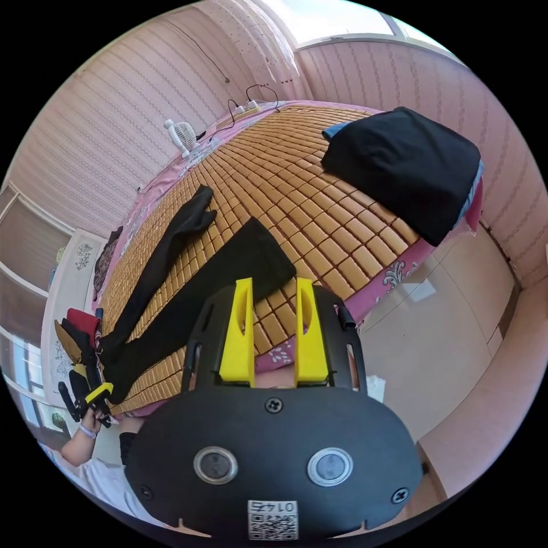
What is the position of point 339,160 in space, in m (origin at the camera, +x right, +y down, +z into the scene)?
(0.107, -0.202, 0.213)

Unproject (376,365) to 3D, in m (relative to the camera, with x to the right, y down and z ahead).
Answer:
(0.393, 0.330, 0.499)

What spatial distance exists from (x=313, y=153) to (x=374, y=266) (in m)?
0.279

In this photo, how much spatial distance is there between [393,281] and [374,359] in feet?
1.666

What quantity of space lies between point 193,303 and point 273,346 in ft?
0.538

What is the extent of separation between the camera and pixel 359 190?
201mm

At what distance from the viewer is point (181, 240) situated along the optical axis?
11.92 inches

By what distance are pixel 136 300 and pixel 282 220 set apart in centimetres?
45.0

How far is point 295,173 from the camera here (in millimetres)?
266

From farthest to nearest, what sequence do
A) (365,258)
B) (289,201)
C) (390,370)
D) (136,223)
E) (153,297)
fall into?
(136,223) → (390,370) → (153,297) → (289,201) → (365,258)

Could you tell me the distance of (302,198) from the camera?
237mm

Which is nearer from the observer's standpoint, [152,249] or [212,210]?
[212,210]

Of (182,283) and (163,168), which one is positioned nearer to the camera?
(182,283)

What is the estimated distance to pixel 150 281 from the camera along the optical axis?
0.344 m

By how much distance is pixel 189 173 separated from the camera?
22.25 inches

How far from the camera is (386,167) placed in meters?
0.157

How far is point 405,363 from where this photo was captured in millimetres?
452

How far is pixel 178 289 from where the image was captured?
297 mm

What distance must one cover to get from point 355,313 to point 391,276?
6.8 centimetres

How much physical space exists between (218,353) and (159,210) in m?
0.768

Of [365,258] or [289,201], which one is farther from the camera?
[289,201]

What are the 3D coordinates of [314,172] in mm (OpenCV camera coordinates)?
(71, -197, 249)

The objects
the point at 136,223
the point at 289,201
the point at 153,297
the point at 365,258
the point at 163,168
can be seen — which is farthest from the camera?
the point at 163,168
